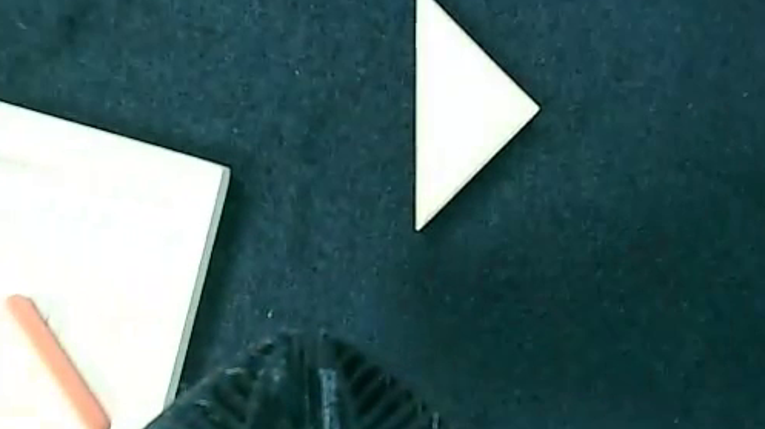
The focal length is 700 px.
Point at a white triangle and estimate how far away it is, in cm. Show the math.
Position in the image: (471, 108)
Endpoints: (416, 109), (537, 109)
Span in pixels = 537 - 416 = 121 px
True span ≈ 2.4 cm
Depth = focal length × true span / span in pixels = 700 × 2.4 / 121 = 13.9 cm
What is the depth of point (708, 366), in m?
0.154
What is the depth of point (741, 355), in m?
0.154
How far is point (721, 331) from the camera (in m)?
0.153
